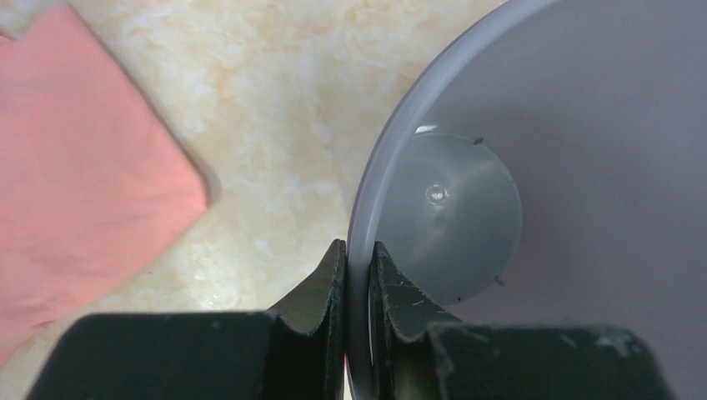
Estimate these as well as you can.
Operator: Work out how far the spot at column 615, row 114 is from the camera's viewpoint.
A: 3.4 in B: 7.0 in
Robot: B: 7.0 in
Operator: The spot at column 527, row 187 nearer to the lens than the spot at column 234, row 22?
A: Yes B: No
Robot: A: Yes
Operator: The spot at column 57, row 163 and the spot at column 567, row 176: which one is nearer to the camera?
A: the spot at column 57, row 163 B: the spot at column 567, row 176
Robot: B: the spot at column 567, row 176
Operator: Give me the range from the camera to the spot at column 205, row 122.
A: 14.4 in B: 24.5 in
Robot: A: 14.4 in
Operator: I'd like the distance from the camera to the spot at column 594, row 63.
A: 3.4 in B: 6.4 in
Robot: B: 6.4 in
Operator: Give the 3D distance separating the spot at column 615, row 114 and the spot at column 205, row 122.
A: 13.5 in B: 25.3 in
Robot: A: 13.5 in
